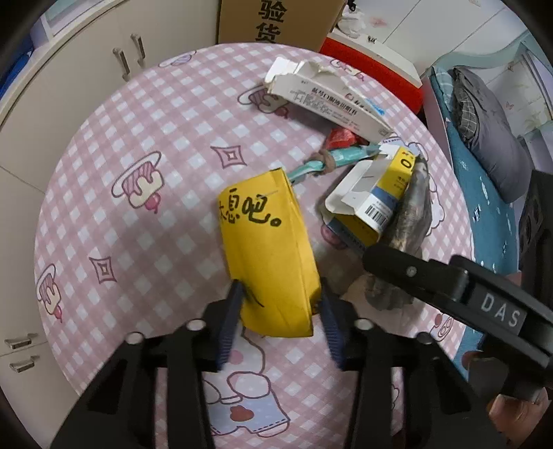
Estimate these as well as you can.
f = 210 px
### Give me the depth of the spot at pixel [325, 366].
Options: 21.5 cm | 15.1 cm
15.1 cm

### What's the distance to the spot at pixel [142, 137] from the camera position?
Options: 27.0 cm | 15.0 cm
15.0 cm

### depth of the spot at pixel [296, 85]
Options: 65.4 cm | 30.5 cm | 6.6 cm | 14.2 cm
14.2 cm

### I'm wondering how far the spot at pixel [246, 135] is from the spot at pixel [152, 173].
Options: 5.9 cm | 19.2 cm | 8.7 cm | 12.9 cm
8.7 cm

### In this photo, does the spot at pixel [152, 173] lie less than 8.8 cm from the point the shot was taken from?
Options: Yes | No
No

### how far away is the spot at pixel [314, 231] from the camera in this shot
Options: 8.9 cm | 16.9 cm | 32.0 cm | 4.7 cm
16.9 cm

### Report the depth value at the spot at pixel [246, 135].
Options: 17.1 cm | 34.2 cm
17.1 cm

